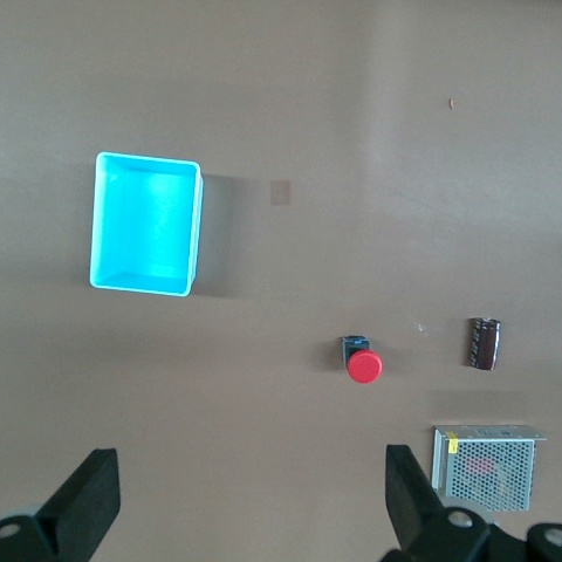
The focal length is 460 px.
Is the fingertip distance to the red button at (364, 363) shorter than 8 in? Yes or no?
no
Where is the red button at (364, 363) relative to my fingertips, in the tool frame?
3.9 in right, 2.1 in down, 13.1 in forward
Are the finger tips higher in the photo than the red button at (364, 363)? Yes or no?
no
